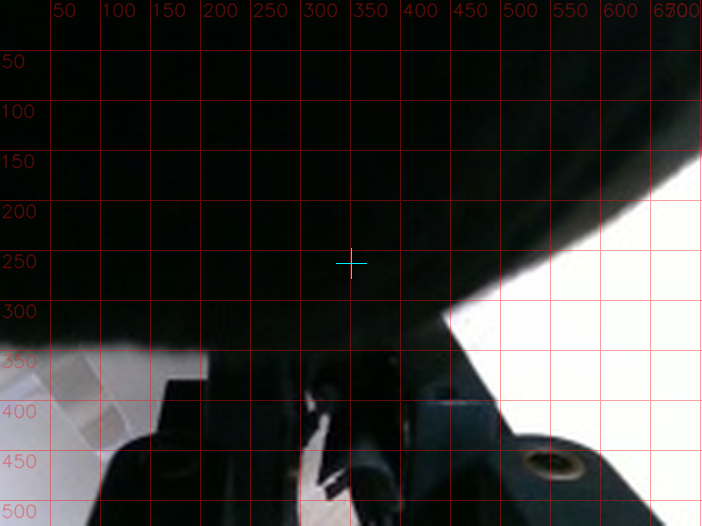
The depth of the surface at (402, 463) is 3.2 inches.
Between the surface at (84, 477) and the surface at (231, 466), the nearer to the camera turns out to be the surface at (231, 466).
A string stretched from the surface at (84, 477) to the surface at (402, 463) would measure 4.2 inches.
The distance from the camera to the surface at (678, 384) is 9.2 inches.
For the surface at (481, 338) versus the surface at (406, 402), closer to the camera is the surface at (406, 402).
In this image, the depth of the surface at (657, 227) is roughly 10.8 inches.
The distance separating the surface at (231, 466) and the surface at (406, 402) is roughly 0.8 inches.
